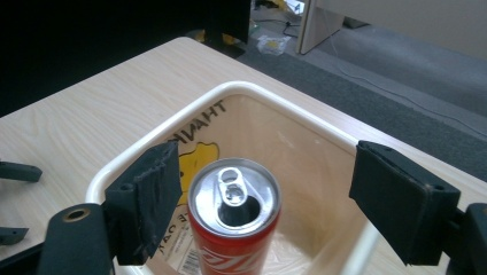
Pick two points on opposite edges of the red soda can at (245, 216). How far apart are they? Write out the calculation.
Actual size ≈ 5.0 cm
Endpoints: (188, 216), (278, 216)
Size in pixels = 278 - 188 = 90 px
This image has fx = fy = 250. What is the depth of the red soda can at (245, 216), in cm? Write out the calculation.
Distance = focal length × actual size / size in pixels = 250 × 5.0 / 90 = 13.9 cm
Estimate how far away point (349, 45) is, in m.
1.893
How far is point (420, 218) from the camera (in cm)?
6.6
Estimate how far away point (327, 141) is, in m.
0.194
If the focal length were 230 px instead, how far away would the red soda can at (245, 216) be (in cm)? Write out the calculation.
Distance = focal length × actual size / size in pixels = 230 × 5.0 / 90 = 12.8 cm
